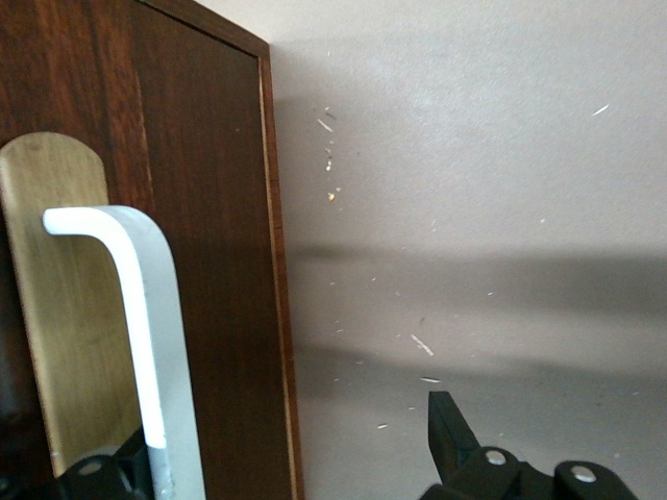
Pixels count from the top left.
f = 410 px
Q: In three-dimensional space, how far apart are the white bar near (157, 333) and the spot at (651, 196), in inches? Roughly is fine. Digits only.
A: 8
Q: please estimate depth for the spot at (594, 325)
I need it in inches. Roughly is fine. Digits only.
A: 8
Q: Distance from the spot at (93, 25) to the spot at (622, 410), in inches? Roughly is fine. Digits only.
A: 11
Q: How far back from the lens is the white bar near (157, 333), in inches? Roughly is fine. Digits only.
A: 5
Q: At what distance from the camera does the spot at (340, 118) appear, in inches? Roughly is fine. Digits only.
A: 9
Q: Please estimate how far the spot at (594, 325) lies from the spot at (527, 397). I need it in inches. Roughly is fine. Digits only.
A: 2
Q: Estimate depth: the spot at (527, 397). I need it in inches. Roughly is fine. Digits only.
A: 9
